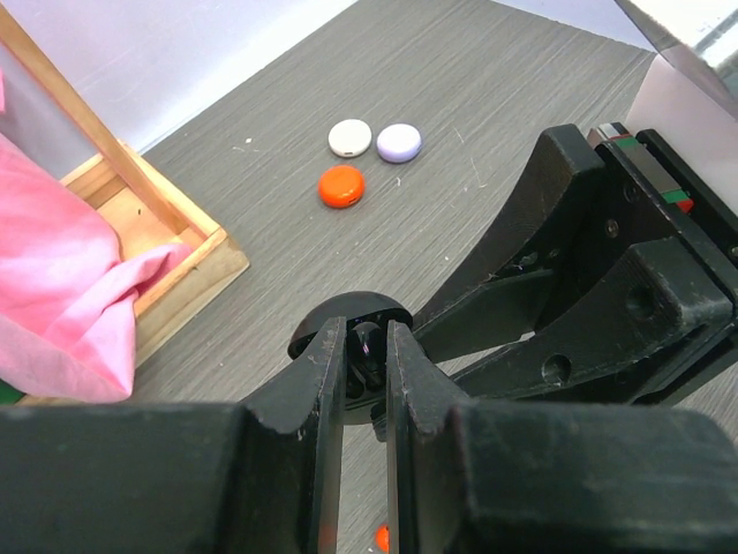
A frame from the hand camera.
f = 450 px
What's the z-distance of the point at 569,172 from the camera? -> Around 12.5 cm.
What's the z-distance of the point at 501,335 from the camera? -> Around 19.0 cm.
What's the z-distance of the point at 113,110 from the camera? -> Around 56.2 cm.
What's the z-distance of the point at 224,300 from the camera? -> Around 44.7 cm.
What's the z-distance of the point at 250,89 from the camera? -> Around 61.9 cm.
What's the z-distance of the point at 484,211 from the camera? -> Around 44.9 cm.
